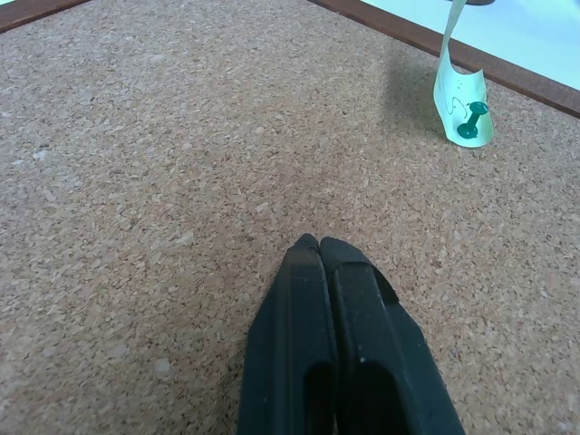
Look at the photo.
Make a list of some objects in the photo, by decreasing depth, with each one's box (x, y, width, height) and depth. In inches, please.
light green paper strip: [433, 0, 60, 148], 5.8 in
green push pin: [457, 102, 31, 37], 5.5 in

